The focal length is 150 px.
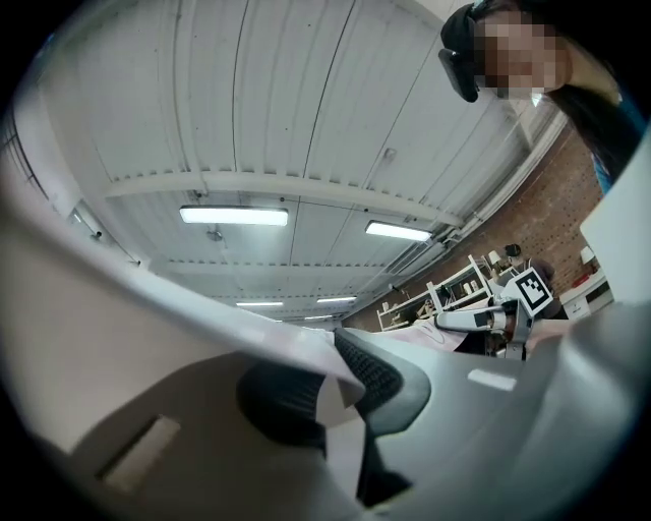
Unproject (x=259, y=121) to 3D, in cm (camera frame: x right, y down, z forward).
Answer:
(-56.6, -115.6, 99.1)

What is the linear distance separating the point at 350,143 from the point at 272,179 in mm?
852

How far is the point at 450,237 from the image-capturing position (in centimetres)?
236.7

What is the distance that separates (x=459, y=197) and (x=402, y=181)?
4.263ft

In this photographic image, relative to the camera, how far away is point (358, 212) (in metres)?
2.088

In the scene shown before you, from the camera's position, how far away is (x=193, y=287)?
3164 mm

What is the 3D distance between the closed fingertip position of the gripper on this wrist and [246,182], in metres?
1.622

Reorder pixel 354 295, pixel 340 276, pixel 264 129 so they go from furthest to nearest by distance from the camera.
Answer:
1. pixel 354 295
2. pixel 340 276
3. pixel 264 129

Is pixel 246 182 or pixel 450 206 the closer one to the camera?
pixel 246 182

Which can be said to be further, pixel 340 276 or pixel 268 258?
pixel 340 276

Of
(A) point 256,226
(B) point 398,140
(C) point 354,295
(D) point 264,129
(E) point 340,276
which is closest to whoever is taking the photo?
(D) point 264,129

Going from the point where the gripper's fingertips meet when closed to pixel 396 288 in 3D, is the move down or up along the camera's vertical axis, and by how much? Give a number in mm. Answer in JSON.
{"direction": "down", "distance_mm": 745}

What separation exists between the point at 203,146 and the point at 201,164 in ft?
0.669

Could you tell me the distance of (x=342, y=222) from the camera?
2228 millimetres

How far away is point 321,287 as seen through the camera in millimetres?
4187

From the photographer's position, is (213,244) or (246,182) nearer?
(246,182)

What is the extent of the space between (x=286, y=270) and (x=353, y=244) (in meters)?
1.424

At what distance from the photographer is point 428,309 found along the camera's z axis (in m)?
2.714

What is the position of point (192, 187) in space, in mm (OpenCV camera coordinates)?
(-1318, -683, 1151)

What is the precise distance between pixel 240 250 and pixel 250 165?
4.993 feet

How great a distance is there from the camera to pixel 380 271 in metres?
3.482

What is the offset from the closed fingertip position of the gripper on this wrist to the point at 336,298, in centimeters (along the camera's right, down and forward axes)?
(27.3, 113.0, 410.3)

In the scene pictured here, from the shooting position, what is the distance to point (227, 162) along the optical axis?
4.011 ft

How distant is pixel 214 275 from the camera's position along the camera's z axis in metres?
2.871

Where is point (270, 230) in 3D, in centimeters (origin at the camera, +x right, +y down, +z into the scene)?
(-81.2, -38.1, 212.2)

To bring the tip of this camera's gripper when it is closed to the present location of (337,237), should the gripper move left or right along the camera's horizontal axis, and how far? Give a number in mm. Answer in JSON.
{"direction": "right", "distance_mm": 174}

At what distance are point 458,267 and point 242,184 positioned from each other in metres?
3.787
